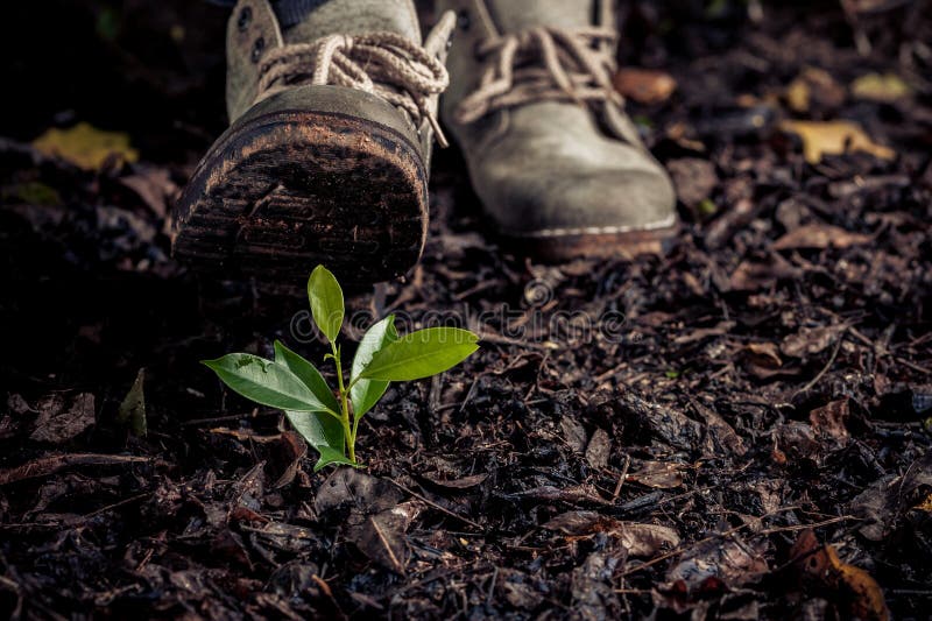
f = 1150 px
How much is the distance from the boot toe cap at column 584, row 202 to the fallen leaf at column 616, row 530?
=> 21 cm
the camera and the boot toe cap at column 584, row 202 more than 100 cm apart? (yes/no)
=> no
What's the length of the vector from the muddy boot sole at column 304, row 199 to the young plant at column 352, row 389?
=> 7 cm
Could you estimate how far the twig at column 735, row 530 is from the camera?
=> 41 cm
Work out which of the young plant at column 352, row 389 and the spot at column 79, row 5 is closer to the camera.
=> the young plant at column 352, row 389
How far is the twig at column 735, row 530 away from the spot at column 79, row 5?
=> 57 cm
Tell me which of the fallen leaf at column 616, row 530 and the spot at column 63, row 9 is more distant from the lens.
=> the spot at column 63, row 9
